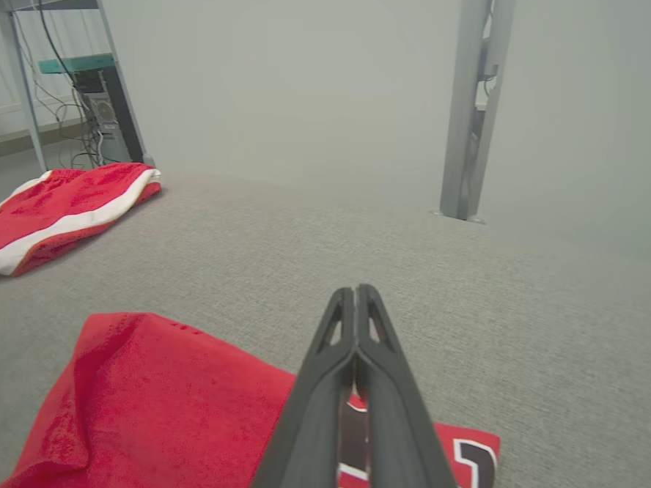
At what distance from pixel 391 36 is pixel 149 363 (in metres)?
0.626

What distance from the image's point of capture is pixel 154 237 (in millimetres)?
372

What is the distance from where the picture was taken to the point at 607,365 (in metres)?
0.192

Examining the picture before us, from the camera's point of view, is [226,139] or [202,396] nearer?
[202,396]

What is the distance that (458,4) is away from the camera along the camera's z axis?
0.542m

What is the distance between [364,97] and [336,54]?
3.58 inches

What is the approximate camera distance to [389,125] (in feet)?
2.228

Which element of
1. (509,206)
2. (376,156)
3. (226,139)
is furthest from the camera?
(226,139)

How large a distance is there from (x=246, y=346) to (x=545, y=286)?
0.725 feet

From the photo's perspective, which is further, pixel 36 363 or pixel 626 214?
pixel 626 214

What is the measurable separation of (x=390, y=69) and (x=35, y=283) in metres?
0.586

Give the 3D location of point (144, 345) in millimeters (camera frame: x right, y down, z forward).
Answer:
(-89, 50, 180)

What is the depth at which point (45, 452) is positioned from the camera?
0.155m

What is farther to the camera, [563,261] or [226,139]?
[226,139]

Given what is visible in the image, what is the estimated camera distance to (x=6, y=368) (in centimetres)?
23.9

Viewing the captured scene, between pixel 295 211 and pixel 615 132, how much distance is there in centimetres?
47.5

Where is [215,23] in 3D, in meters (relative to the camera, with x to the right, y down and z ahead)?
(-0.234, -0.468, 0.806)

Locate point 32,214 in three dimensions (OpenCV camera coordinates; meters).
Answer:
(-0.308, -0.031, 0.397)

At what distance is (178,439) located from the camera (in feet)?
0.500

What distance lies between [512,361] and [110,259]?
1.121ft

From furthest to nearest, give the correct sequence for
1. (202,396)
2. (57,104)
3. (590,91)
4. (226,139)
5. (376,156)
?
(57,104) > (226,139) > (376,156) > (590,91) > (202,396)

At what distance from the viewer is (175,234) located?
1.229 feet

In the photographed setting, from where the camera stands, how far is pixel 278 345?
226mm
